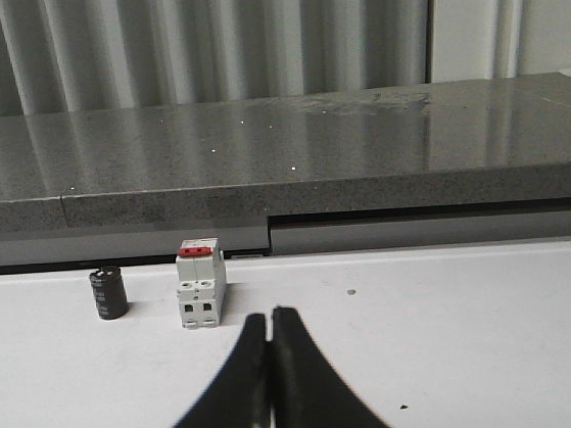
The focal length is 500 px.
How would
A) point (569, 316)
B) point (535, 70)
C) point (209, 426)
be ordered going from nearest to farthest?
1. point (209, 426)
2. point (569, 316)
3. point (535, 70)

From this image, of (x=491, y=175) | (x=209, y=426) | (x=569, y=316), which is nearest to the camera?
(x=209, y=426)

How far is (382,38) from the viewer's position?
102.4cm

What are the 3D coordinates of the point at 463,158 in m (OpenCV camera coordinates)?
(0.203, -0.063, 0.585)

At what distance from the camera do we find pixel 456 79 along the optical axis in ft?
3.531

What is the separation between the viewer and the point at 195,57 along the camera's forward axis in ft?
3.392

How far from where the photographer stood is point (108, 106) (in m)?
1.092

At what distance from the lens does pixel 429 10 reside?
1.026 meters

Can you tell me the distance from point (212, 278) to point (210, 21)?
0.712 metres

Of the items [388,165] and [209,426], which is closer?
[209,426]

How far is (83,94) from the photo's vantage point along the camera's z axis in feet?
3.489

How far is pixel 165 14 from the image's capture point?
39.09 inches

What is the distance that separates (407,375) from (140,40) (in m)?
0.880

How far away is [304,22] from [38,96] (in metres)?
0.584

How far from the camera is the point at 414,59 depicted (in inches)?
40.96

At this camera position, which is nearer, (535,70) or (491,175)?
(491,175)

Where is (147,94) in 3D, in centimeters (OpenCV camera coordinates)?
(-29.4, -25.5, 106.5)

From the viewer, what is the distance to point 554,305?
0.471 meters

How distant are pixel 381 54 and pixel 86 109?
635mm

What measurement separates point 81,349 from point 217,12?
0.752 m

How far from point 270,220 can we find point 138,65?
0.607 meters

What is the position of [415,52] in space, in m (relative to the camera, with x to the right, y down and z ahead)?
(0.262, -0.327, 1.034)

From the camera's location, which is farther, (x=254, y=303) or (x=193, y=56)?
(x=193, y=56)
